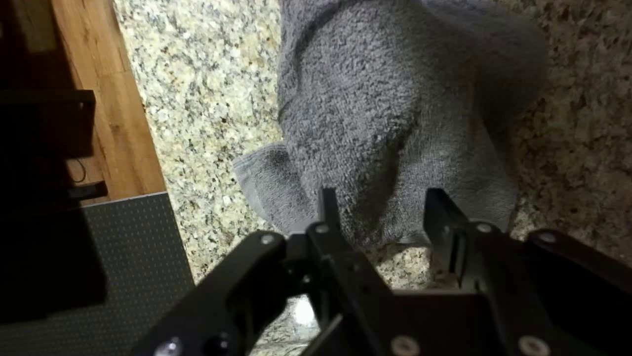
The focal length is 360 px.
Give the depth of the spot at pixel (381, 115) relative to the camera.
Approximately 8.6 inches.
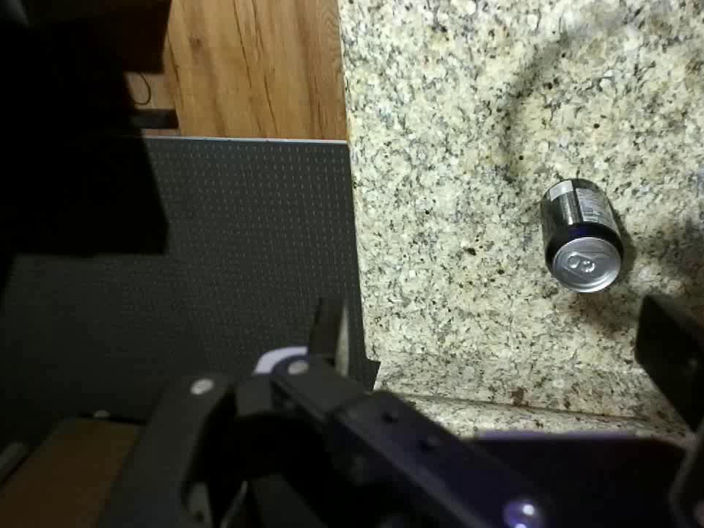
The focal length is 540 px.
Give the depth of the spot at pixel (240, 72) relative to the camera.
Approximately 57.5 inches.
